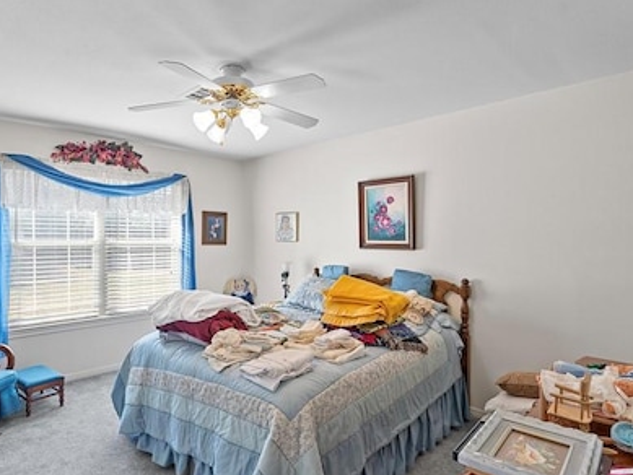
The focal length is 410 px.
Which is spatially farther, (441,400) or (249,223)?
(249,223)

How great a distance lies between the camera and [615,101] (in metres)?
2.96

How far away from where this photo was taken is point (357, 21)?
206 centimetres

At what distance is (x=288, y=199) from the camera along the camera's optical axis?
4866 millimetres

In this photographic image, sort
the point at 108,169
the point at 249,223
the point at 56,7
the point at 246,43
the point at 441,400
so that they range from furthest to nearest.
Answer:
the point at 249,223
the point at 108,169
the point at 441,400
the point at 246,43
the point at 56,7

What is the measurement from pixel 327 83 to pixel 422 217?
5.08 feet

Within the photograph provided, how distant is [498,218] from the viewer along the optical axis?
11.2 ft

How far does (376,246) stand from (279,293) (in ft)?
4.90

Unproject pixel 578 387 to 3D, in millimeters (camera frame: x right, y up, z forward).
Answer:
(886, -523, 1569)

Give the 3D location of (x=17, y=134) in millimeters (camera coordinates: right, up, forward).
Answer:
(-2750, 945, 3414)

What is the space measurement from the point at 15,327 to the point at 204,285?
2.04m

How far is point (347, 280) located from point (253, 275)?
2.18 metres

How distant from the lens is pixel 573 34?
7.74 feet

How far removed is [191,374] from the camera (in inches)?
90.7

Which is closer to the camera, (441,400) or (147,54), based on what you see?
(147,54)

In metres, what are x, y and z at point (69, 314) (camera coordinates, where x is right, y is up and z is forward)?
(-2.49, -0.78, 3.80)

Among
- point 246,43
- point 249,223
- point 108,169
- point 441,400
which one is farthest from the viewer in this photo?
point 249,223

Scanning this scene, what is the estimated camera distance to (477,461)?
41.0 inches

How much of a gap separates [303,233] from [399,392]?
246 cm

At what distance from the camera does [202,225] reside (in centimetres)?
489

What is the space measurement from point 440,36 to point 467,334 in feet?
7.50

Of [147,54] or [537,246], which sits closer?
[147,54]

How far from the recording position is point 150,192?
14.2ft
